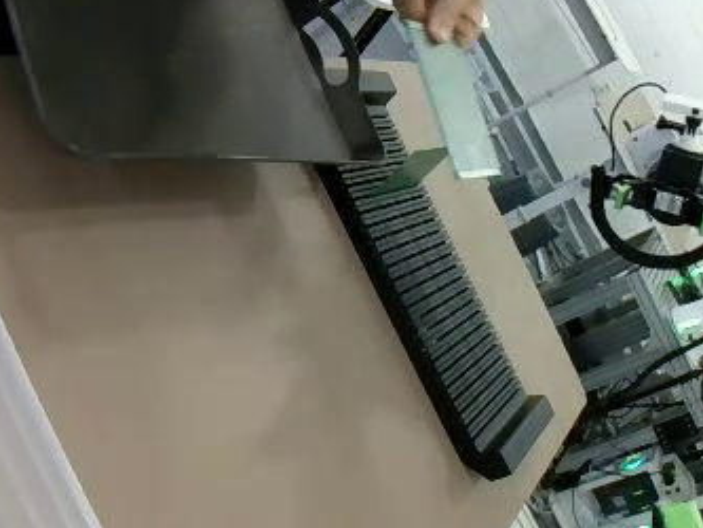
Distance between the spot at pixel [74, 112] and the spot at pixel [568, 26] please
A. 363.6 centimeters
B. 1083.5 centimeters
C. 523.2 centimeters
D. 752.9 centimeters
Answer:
A.
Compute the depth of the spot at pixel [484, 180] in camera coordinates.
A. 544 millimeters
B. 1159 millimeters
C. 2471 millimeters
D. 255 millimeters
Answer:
B.
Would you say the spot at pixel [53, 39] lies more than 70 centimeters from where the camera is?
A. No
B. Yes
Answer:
A.
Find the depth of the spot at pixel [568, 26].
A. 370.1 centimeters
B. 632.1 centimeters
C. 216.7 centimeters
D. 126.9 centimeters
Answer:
A.
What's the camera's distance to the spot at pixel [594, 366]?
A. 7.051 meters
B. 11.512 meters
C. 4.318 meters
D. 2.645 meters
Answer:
D.
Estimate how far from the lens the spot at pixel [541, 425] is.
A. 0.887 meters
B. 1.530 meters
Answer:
A.
